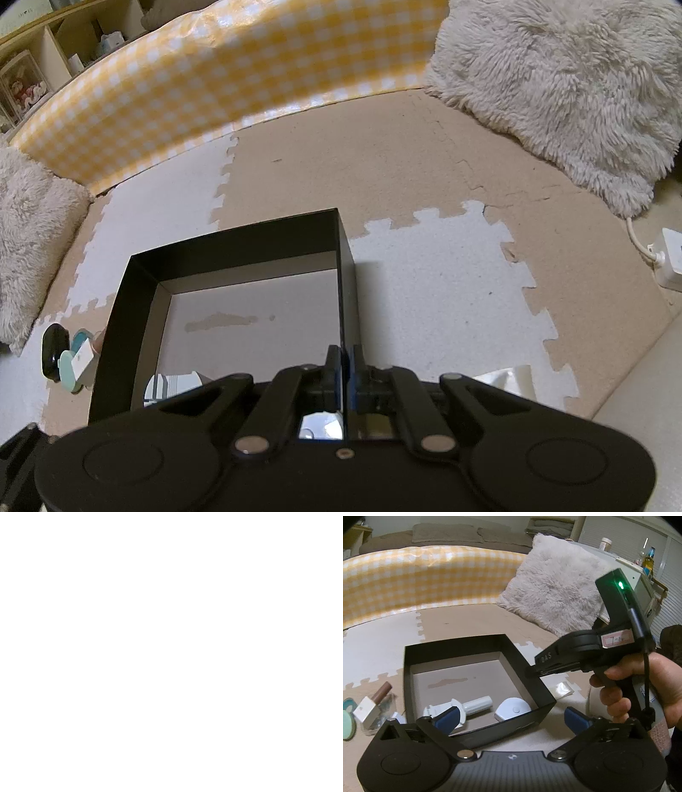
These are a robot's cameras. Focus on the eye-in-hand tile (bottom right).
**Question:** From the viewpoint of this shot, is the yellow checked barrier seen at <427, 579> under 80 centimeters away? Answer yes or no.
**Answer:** yes

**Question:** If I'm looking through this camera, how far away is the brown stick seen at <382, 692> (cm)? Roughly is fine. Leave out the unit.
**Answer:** 19

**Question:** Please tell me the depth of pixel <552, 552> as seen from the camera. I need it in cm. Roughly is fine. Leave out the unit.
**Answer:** 42

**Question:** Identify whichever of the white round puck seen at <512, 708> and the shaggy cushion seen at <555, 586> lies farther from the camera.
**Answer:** shaggy cushion

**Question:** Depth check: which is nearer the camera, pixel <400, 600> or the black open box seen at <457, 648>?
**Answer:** black open box seen at <457, 648>

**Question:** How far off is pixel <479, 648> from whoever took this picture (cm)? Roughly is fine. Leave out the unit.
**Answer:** 30

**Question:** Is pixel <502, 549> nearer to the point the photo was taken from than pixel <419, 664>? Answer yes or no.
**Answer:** no

